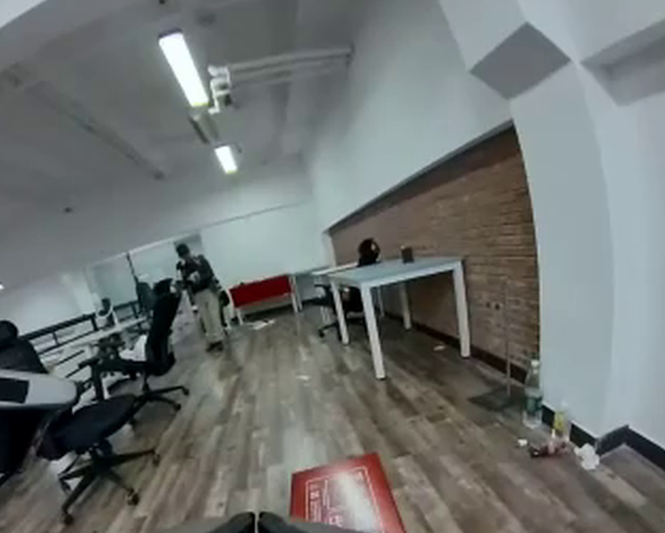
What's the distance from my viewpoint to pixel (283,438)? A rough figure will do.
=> 164cm, roughly.
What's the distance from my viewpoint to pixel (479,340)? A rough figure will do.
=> 232cm, roughly.
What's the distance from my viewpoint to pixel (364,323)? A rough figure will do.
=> 412cm, roughly.
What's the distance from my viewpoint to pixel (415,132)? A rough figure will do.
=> 247cm, roughly.
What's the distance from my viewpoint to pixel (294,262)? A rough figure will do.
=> 626cm, roughly.
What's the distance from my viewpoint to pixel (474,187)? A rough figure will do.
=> 214cm, roughly.
